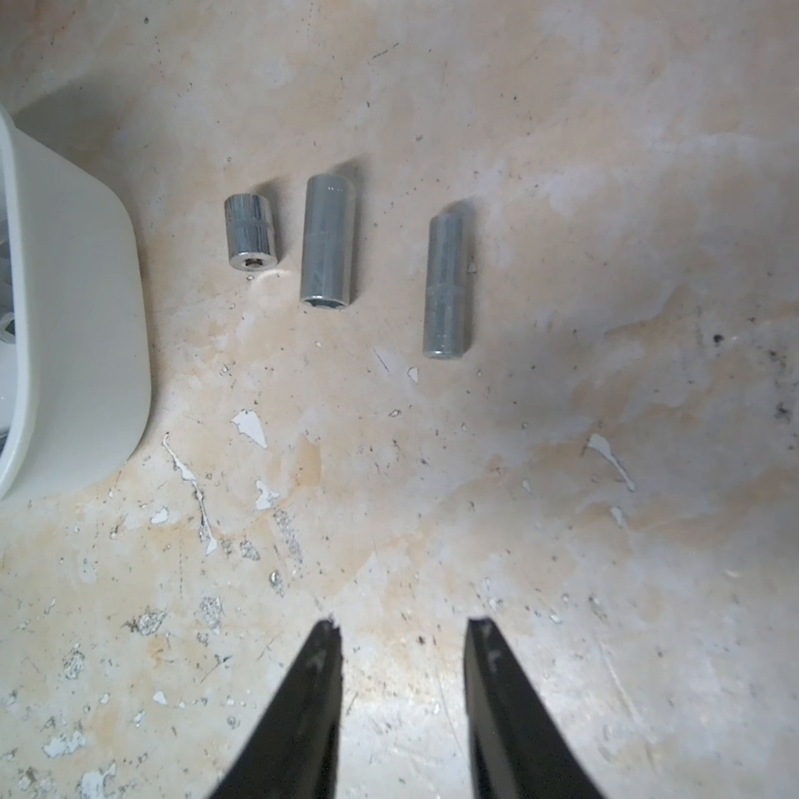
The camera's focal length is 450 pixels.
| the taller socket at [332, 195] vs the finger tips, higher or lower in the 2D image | higher |
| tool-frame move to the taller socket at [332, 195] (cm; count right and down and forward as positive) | -2, -7, 12 |
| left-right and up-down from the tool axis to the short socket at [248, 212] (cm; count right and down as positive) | -6, -7 |
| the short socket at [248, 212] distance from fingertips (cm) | 16 |
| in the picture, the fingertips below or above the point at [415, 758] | above |
